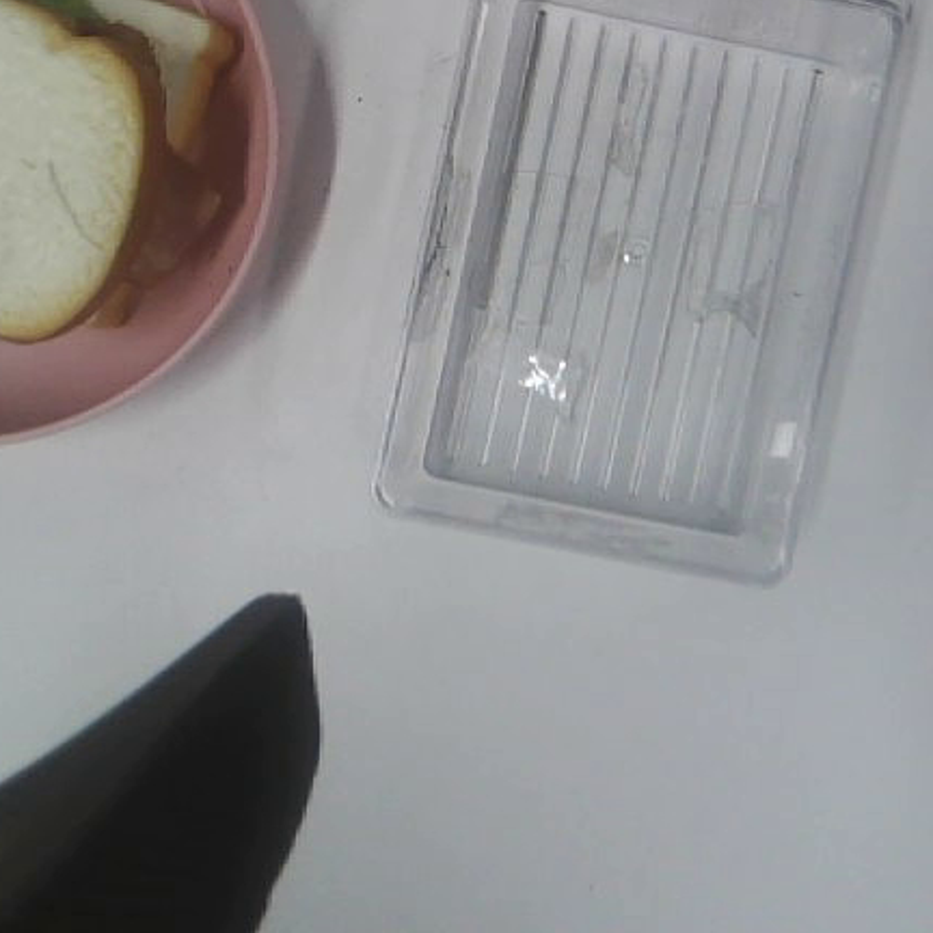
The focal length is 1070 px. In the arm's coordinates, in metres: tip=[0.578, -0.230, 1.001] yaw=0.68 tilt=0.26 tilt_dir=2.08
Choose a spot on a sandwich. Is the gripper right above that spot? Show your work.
Sandwich: at (31, 156)
Going straight down, the gripper lands at: (573, 382)
Gap right in the picture ≈ -0.160 m
Gap up in the picture ≈ 0.072 m
Picture right, in the arm's axes = (cos(yaw), sin(yaw)) = (cos(0.68), sin(0.68)) = (0.778, 0.629)
Picture up, in the arm's axes = (-sin(yaw), cos(yaw)) = (-0.629, 0.778)
Move = gap right × picture right + gap up × picture up = -0.160 × (0.778, 0.629) + 0.072 × (-0.629, 0.778) = (-0.170, -0.045) m
Goal = tip + move = (0.578, -0.230) + (-0.170, -0.045) = (0.408, -0.275) m
Distance to move = √((-0.170)² + (-0.045)²) = 0.176 m
Lined up (within 0.02 m)? 0.176 ≥ 0.02, so no
